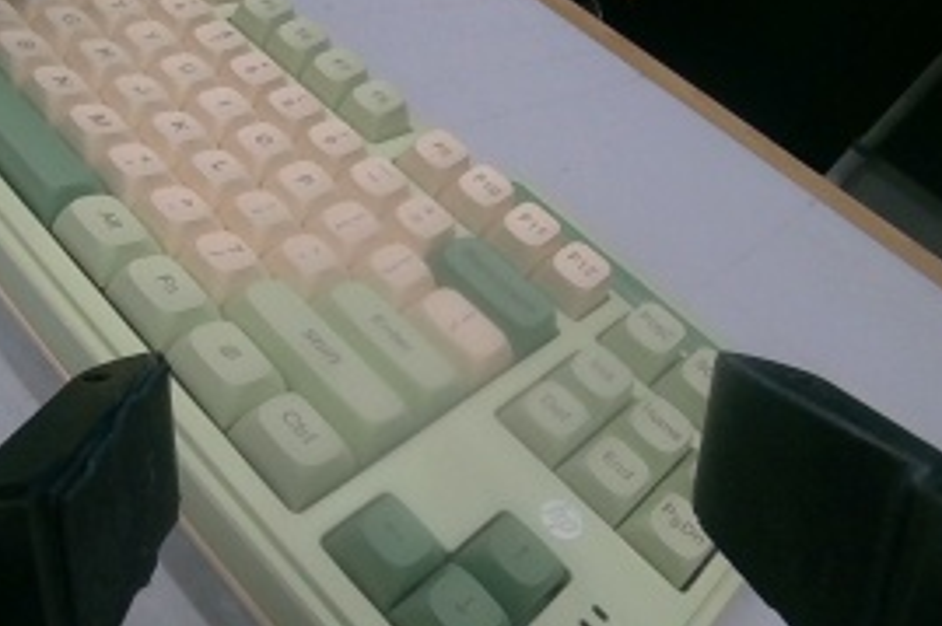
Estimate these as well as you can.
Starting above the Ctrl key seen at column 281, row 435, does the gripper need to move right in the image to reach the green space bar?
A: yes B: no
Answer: B
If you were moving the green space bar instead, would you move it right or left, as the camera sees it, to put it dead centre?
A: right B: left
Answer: A
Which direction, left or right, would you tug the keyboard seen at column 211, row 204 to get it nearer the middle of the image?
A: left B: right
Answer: B
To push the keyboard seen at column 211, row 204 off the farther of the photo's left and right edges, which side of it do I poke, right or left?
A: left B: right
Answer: A
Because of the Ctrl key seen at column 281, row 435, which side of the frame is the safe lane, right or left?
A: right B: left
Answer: A
